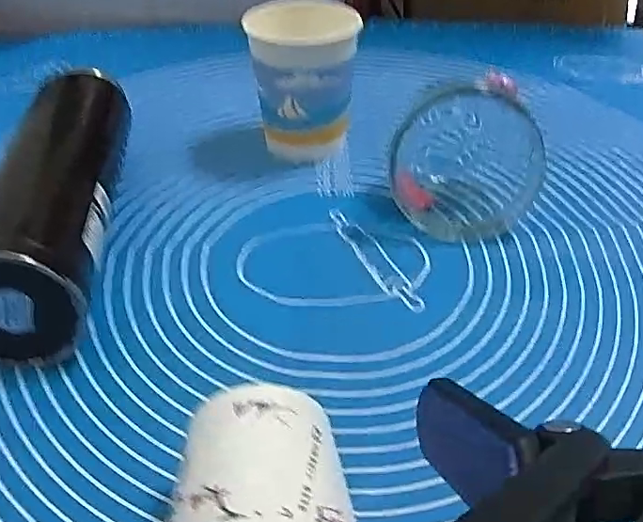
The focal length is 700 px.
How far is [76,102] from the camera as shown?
372mm

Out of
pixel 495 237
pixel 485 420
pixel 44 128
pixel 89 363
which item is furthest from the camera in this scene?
pixel 495 237

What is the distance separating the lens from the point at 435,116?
1.160 feet

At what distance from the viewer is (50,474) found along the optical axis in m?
0.256

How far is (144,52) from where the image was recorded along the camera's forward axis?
1.902ft

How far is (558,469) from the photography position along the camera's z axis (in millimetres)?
90

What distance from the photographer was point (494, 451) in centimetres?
11.3

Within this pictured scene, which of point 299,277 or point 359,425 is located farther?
point 299,277

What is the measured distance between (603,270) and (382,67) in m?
0.271

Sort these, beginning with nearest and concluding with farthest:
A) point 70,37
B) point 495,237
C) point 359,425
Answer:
point 359,425 → point 495,237 → point 70,37

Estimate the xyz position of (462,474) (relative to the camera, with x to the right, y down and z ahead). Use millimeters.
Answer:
(27, 40, 126)

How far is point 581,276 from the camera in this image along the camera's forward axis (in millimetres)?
352

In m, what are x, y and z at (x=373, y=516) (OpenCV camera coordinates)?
(0.022, 0.095, 0.249)

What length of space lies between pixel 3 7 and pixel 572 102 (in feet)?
1.791

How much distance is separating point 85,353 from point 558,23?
59.5 cm

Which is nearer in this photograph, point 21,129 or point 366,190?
point 21,129

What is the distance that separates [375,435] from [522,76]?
36.6cm

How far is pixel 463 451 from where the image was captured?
126mm

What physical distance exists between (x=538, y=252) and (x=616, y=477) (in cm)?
28.7

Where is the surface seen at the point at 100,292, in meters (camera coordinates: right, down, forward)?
(-0.111, 0.017, 0.342)

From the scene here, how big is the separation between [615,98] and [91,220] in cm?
41.0

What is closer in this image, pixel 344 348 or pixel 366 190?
pixel 344 348

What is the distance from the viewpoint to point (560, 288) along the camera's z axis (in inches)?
13.60
